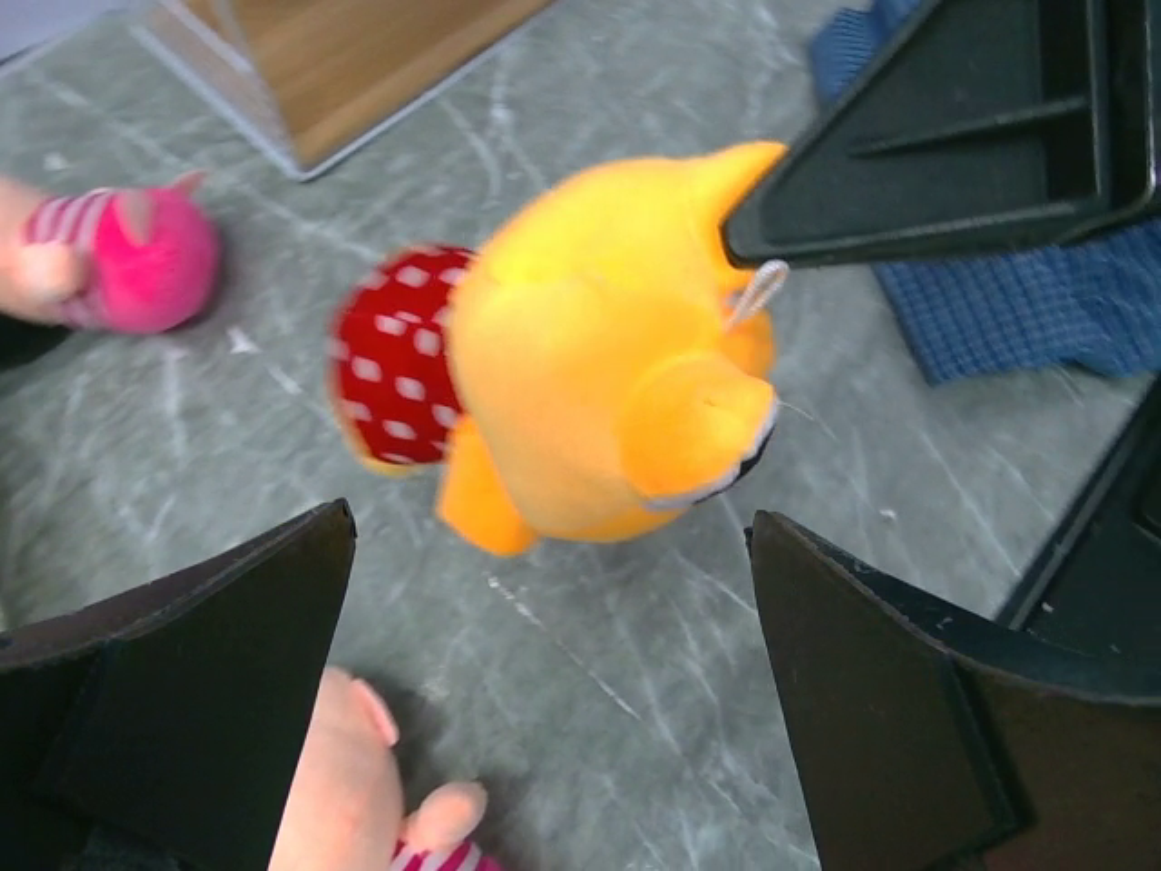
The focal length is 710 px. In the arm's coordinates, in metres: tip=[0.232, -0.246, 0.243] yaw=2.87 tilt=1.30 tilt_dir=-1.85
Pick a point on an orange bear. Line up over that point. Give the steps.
Orange bear: at (599, 391)
Where the gripper would land: (551, 660)
Offset right in the image ≈ 0.011 m
Offset up in the image ≈ 0.036 m
Image right, in the arm's axes = (cos(yaw), sin(yaw)) = (cos(2.87), sin(2.87)) = (-0.963, 0.268)
Image up, in the arm's axes = (-sin(yaw), cos(yaw)) = (-0.268, -0.963)
Move = offset right × image right + offset up × image up = 0.011 × (-0.963, 0.268) + 0.036 × (-0.268, -0.963) = (-0.020, -0.032) m
New position = tip + move = (0.232, -0.246) + (-0.020, -0.032) = (0.212, -0.278) m
Distance to move = √((-0.020)² + (-0.032)²) = 0.038 m
Lined up before moving (within 0.02 m)? 0.038 ≥ 0.02, so no
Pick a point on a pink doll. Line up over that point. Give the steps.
Pink doll: at (345, 799)
Where the gripper would land: (551, 660)
Offset right in the image ≈ -0.076 m
Offset up in the image ≈ -0.060 m
Image right, in the arm's axes = (cos(yaw), sin(yaw)) = (cos(2.87), sin(2.87)) = (-0.963, 0.268)
Image up, in the arm's axes = (-sin(yaw), cos(yaw)) = (-0.268, -0.963)
Move = offset right × image right + offset up × image up = -0.076 × (-0.963, 0.268) + (-0.060) × (-0.268, -0.963) = (0.089, 0.037) m
New position = tip + move = (0.232, -0.246) + (0.089, 0.037) = (0.321, -0.209) m
Distance to move = √(0.089² + 0.037²) = 0.096 m
Lined up before moving (within 0.02 m)? 0.096 ≥ 0.02, so no
